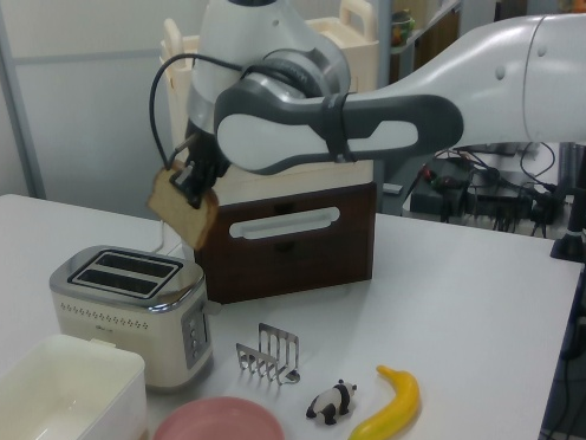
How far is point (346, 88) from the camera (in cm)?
80.7
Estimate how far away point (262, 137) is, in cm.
72.8
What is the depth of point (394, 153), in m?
0.69
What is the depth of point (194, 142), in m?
0.93
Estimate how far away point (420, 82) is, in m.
0.65
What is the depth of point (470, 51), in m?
0.64
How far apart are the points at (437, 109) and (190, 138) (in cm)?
37.0
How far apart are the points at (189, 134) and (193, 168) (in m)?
0.05
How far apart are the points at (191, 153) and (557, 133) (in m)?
0.46
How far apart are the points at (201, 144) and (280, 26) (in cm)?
20.4
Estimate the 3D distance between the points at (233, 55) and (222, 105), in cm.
7.7
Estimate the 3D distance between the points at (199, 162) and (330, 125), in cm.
28.7
